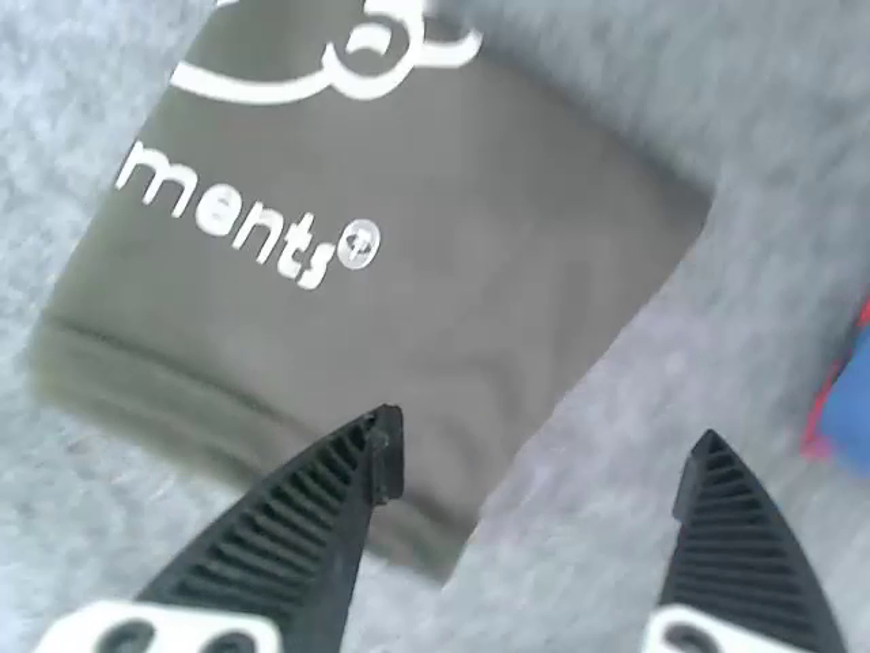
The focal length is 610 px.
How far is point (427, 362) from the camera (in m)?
0.222
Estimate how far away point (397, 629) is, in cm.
26.3
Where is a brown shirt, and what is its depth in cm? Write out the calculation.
Pixel: (381, 271)
Endpoints: (135, 140), (567, 389)
Size in pixels = √((567 − 135)² + (389 − 140)²) = 499 px
True size ≈ 16.9 cm
Depth = focal length × true size / size in pixels = 610 × 16.9 / 499 = 20.7 cm
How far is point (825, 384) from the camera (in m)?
0.218
